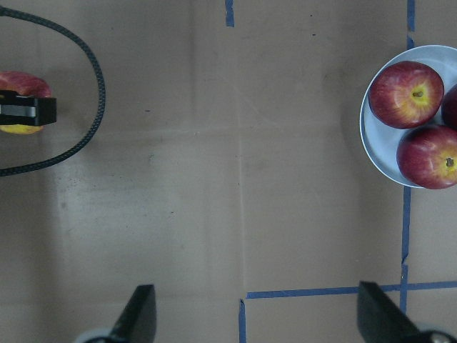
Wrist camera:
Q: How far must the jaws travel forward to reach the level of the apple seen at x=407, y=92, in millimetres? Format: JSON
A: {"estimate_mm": 226}
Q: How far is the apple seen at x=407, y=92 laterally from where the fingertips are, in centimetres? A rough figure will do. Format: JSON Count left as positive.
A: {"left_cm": -18}
